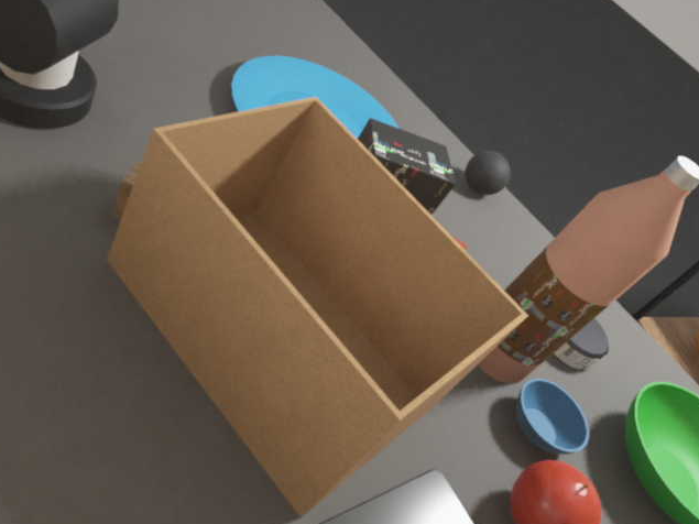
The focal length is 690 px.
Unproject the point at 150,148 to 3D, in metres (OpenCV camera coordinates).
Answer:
(-0.164, -0.094, 0.567)

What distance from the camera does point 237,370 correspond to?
58.3 centimetres

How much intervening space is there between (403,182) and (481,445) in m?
0.29

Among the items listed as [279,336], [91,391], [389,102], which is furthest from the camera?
[389,102]

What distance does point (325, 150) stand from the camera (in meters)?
0.71

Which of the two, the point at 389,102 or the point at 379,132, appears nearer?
the point at 379,132

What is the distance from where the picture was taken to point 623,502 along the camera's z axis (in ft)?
2.54

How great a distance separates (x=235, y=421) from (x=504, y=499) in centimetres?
28.8

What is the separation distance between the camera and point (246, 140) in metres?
0.66

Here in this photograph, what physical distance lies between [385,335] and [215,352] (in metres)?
0.21

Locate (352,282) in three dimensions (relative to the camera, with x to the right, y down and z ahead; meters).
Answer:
(0.003, 0.022, 0.740)

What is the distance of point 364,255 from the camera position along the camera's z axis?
71.8 centimetres

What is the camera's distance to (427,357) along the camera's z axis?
706 millimetres

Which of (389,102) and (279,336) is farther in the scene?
(389,102)

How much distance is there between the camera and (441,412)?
2.421ft

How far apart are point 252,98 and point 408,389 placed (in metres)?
0.45

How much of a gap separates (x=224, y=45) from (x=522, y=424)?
0.67 metres

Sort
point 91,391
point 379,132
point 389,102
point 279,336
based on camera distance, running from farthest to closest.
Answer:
point 389,102, point 379,132, point 91,391, point 279,336

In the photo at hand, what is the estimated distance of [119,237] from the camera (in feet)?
2.10

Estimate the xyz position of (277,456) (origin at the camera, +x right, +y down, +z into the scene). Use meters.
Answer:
(-0.060, 0.161, 0.583)

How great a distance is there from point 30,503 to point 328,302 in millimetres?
357

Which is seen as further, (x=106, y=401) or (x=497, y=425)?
(x=497, y=425)

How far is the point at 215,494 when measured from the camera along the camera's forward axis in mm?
567
